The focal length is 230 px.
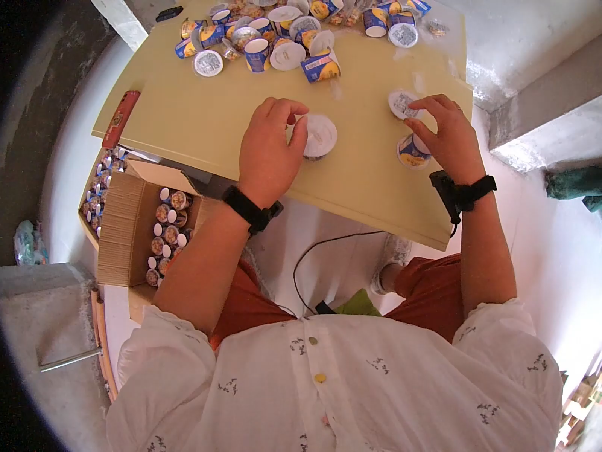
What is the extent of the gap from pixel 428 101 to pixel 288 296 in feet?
2.35

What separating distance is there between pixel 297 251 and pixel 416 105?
0.62 metres

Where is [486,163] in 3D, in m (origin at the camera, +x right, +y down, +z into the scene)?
(0.878, -0.308, 0.814)

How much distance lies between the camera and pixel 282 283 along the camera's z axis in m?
0.80

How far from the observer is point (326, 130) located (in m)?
0.33

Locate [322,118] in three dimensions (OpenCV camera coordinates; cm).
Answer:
(3.0, -16.6, 33.0)

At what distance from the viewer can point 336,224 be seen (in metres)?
0.81

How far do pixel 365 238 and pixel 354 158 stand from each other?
46.9 centimetres

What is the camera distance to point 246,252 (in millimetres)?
810

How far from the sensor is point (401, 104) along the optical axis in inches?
14.11

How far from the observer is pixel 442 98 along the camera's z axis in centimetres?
25.3

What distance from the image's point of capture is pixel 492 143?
0.77 m

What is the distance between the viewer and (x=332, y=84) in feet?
1.26

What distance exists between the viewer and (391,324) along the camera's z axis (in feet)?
0.87

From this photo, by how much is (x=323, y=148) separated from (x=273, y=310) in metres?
0.31

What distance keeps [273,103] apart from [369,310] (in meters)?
0.47

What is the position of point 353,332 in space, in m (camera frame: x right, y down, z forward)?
(0.061, 0.130, 0.256)
